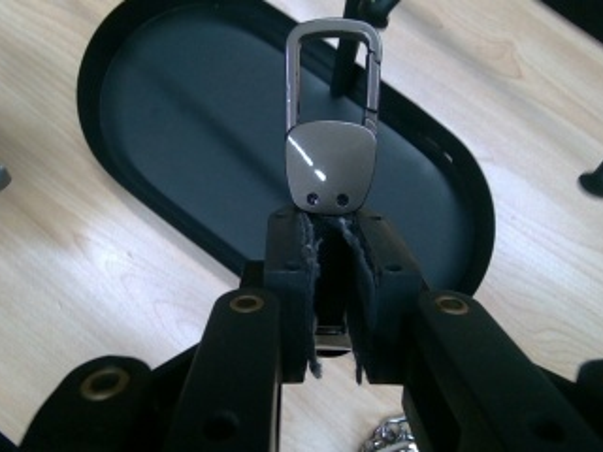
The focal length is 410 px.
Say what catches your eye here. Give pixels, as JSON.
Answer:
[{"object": "silver carabiner key clip", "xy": [330, 142]}]

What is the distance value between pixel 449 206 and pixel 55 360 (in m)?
0.295

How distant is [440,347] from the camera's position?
6.4 cm

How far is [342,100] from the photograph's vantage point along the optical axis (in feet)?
0.944

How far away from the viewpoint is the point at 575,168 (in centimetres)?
29.0

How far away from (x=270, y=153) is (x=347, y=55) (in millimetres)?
83

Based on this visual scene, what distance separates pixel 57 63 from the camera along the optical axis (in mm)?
292

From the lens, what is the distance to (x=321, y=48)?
0.282 metres

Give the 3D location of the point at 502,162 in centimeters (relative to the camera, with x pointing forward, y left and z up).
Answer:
(29.0, -14.1, 4.4)

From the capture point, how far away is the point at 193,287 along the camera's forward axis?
0.284 meters

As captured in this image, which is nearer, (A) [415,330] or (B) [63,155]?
(A) [415,330]

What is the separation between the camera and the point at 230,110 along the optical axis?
28.8cm

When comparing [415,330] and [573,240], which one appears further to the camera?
[573,240]

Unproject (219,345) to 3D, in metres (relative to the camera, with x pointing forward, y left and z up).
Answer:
(0.062, 0.013, -0.018)

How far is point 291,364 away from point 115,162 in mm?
251

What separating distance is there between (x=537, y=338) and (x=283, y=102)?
240mm

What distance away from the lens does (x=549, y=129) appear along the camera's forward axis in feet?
0.956
